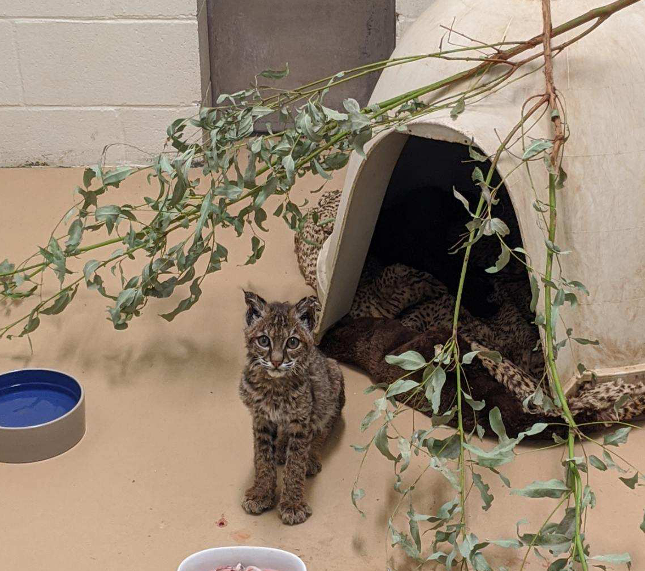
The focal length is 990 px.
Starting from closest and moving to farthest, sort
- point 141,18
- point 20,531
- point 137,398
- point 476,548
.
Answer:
point 476,548 < point 20,531 < point 137,398 < point 141,18

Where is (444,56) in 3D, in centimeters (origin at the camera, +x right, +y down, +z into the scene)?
(32, -60, 262)

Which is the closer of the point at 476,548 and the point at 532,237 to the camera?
the point at 476,548

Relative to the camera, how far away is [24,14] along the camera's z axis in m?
4.11

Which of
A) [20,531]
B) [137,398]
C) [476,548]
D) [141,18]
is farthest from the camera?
[141,18]

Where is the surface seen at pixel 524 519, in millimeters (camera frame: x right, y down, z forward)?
(462, 536, 2269)

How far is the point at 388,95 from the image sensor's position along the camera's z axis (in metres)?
2.83

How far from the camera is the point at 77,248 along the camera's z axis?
3.15m

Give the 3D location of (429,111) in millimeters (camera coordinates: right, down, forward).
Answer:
(272, -444, 2529)

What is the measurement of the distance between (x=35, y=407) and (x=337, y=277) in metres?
0.95

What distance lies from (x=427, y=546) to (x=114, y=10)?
271cm

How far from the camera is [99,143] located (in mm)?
4331

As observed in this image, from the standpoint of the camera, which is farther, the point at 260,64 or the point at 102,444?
the point at 260,64

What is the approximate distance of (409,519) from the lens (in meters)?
2.13

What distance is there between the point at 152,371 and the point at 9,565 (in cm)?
86

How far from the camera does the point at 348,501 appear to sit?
253 centimetres

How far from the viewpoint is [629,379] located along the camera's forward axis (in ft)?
8.79

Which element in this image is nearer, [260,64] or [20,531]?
[20,531]

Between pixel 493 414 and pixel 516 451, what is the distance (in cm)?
66

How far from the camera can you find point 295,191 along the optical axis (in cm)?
407

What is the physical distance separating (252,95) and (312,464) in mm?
1151

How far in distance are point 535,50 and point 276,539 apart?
1.41 metres

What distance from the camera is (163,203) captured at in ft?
9.26
